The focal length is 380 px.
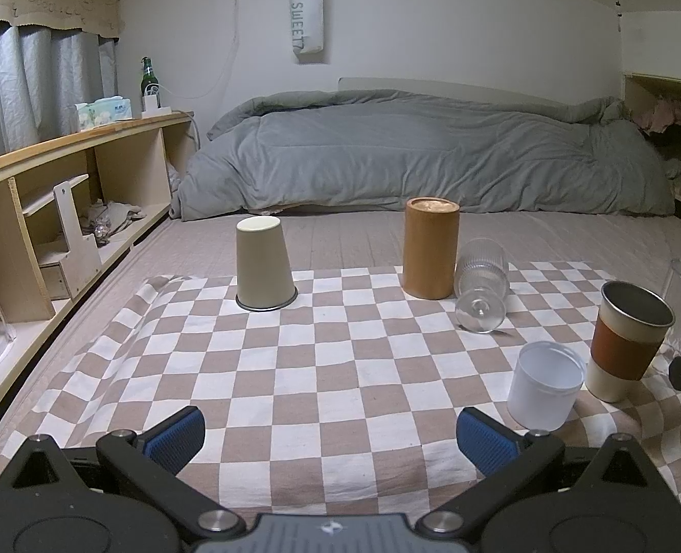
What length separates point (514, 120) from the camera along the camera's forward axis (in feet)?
4.151

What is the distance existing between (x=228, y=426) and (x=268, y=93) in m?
1.332

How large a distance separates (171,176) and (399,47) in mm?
974

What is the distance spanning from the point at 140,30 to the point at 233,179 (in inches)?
34.36

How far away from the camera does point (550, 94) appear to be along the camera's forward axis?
1.373m

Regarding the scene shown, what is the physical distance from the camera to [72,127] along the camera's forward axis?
87.4 centimetres

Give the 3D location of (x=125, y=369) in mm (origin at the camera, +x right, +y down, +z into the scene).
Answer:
(-241, 99, 371)

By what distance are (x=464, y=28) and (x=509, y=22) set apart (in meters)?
0.224

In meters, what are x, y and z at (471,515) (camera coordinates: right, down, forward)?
(0.025, 0.044, 0.058)

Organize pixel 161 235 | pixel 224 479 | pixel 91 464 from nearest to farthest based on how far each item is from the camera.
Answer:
pixel 91 464
pixel 224 479
pixel 161 235

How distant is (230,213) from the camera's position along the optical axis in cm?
108.6

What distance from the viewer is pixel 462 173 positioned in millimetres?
1127

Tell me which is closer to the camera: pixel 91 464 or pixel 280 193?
pixel 91 464

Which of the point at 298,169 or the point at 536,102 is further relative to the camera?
the point at 536,102

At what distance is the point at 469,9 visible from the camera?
1215 mm

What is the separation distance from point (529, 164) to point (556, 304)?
0.885 metres

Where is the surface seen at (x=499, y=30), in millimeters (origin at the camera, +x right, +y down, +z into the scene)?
(661, -1049, 1255)

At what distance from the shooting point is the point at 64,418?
1.058ft

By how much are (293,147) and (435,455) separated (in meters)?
0.990

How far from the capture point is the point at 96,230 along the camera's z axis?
77.9 centimetres

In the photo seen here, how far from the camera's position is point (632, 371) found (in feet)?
0.906

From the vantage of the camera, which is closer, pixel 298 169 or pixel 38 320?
pixel 38 320

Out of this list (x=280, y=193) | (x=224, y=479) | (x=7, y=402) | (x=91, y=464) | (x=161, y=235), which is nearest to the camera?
(x=91, y=464)
